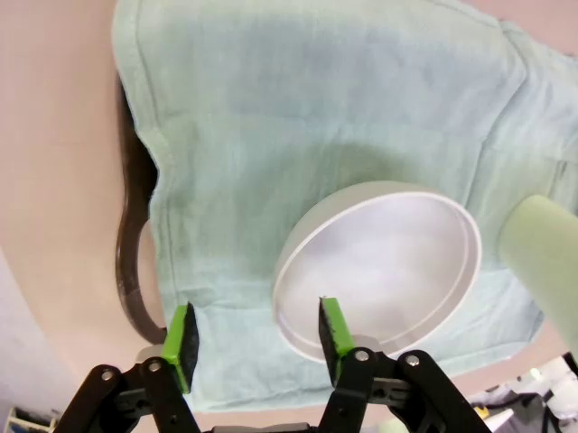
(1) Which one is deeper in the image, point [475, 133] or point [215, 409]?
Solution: point [215, 409]
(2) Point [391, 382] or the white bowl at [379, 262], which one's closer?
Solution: point [391, 382]
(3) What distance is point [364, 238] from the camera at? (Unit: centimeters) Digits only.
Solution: 19.0
